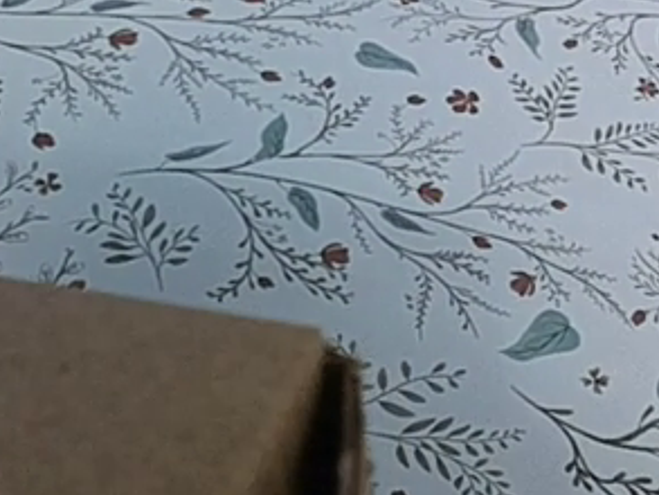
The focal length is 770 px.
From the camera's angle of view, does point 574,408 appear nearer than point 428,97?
Yes

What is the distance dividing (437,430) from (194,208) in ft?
0.439

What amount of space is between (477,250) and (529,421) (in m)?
0.075

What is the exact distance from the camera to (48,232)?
304 mm

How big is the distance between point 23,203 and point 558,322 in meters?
0.229

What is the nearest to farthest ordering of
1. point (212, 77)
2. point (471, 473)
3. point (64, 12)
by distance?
point (471, 473) < point (212, 77) < point (64, 12)

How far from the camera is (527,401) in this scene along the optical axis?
279 mm

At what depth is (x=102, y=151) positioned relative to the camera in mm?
330

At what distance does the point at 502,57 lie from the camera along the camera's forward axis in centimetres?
38.2

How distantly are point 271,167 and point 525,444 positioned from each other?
0.511 feet

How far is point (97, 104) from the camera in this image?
345 millimetres

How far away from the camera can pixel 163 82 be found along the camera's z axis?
355mm

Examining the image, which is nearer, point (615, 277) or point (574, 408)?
point (574, 408)

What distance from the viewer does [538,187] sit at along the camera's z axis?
0.336 m

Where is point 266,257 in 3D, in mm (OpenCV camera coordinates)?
(-25, 4, 305)

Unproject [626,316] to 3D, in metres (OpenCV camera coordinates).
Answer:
(0.124, 0.026, 0.303)

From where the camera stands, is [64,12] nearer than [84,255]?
No

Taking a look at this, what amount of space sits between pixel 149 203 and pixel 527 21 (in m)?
0.228

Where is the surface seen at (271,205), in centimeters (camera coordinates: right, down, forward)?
(-2.4, -1.7, 31.9)

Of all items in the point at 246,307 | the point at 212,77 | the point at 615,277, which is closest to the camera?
the point at 246,307

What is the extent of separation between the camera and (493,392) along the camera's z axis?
0.280 metres

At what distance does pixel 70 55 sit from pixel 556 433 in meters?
0.285

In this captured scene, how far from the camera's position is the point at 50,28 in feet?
1.228
